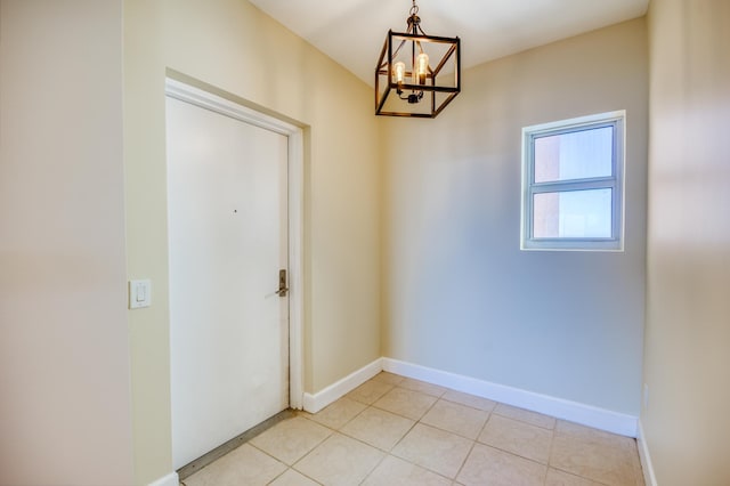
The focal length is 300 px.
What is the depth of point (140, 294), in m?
1.46
